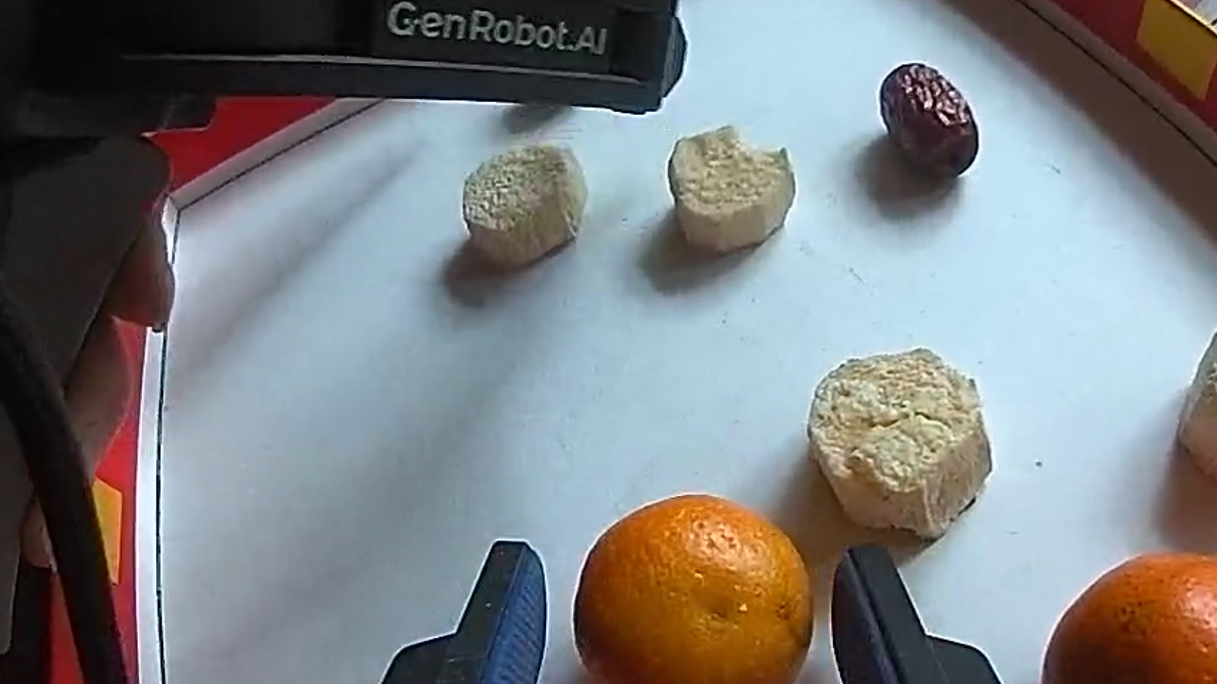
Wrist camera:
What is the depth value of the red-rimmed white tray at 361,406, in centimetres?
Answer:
The red-rimmed white tray at 361,406 sits about 18 cm away.
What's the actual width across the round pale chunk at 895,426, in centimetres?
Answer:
About 3 cm, judging by the image.
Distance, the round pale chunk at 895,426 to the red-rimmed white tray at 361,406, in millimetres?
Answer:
Roughly 109 mm.
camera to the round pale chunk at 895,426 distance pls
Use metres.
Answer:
About 0.13 m from the camera.
